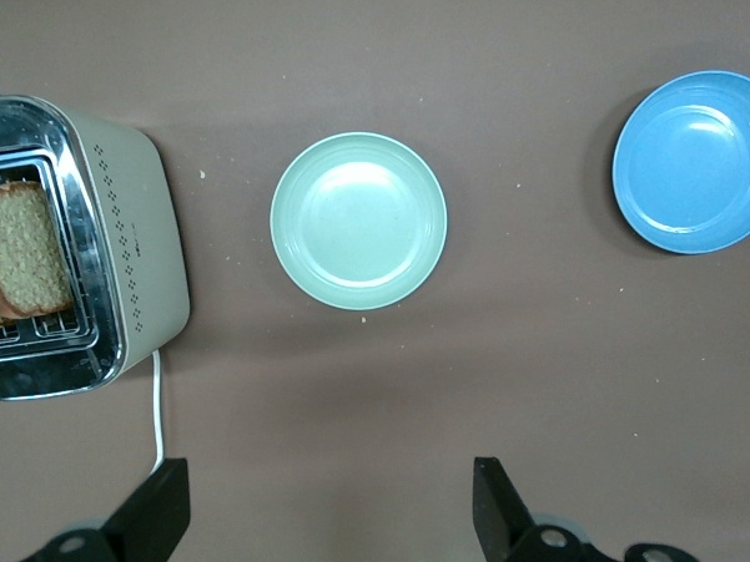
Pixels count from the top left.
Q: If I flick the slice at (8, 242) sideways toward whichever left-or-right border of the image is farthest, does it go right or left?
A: Right
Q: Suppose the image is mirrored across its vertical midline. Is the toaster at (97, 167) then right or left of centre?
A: Right
